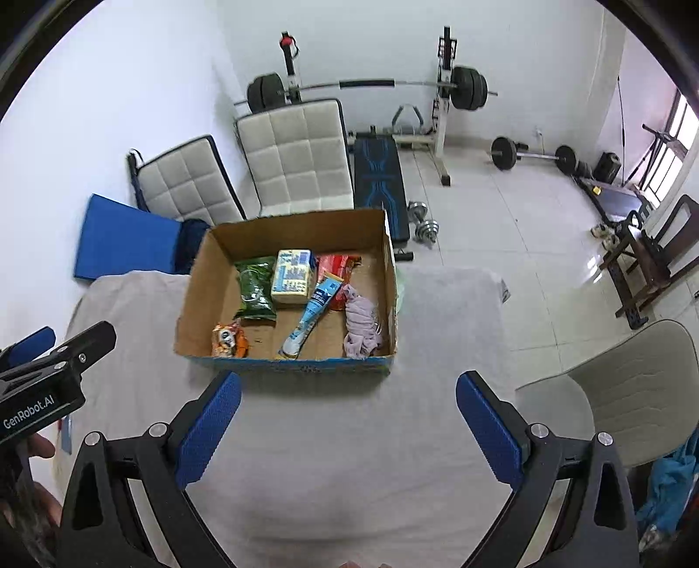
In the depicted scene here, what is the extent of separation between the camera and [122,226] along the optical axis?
2.200 feet

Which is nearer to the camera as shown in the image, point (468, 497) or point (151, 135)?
point (468, 497)

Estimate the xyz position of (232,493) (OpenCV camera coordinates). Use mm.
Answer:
(-188, 320, 321)

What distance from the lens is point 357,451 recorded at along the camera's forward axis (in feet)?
1.171

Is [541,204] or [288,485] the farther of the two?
[541,204]

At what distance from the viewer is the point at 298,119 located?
796 mm

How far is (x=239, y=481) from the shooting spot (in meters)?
0.333

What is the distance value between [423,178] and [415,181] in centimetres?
7.6

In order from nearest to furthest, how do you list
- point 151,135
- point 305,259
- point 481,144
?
point 305,259
point 151,135
point 481,144

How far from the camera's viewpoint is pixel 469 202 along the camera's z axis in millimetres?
1577

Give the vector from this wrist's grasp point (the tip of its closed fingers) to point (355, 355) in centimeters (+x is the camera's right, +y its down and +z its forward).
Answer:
(1.0, 5.0, 25.9)

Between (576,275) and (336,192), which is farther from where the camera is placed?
(576,275)

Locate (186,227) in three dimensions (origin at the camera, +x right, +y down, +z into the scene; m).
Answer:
(-0.639, -0.270, 0.909)

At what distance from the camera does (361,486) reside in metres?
0.328

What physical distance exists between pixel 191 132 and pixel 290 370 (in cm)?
145.3

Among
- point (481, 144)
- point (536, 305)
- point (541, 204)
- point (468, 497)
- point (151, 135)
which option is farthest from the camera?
point (481, 144)

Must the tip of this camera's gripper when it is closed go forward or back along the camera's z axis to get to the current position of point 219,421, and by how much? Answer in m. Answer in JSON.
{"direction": "back", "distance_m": 0.042}

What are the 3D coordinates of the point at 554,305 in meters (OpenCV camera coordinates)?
(1.139, 0.053, 1.173)

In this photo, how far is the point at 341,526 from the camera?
29.4 centimetres

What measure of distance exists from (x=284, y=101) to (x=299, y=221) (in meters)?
1.456

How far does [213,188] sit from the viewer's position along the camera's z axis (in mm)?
904

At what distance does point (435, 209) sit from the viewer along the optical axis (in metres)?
1.563

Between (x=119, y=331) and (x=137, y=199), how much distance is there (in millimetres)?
648

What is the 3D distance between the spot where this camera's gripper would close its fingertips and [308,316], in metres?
0.295

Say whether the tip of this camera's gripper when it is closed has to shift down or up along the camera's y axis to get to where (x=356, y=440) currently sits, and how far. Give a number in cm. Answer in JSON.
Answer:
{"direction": "down", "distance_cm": 18.1}

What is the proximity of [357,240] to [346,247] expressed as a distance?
0.086ft

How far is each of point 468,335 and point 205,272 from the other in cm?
48.1
